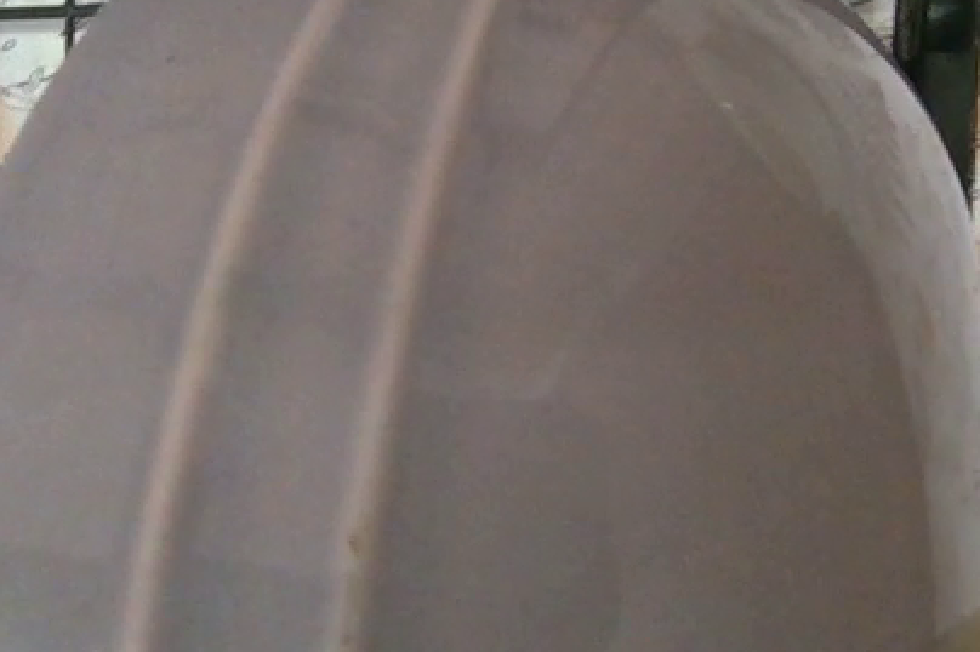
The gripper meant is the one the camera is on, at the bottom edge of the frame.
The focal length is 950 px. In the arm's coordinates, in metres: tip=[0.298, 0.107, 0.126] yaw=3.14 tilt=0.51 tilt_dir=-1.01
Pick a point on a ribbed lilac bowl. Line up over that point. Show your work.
Ribbed lilac bowl: at (447, 367)
Where the gripper would land: (661, 426)
Error right in the picture: about 0.007 m (as if seen from straight overhead; perspective puts the point's pixel left of the landing spot)
Error up in the picture: about 0.030 m
Picture right, in the arm's axes = (cos(yaw), sin(yaw)) = (cos(3.14), sin(3.14)) = (-1.000, 0.002)
Picture up, in the arm's axes = (-sin(yaw), cos(yaw)) = (-0.002, -1.000)
Move = error right * picture right + error up * picture up = 0.007 * (-1.000, 0.002) + 0.030 * (-0.002, -1.000) = (-0.007, -0.030) m
New position = tip + move = (0.298, 0.107) + (-0.007, -0.030) = (0.291, 0.077) m
Distance to move = sqrt((-0.007)^2 + (-0.030)^2) = 0.031 m
Lined up before moving (within 0.02 m)? 0.031 >= 0.02, so no
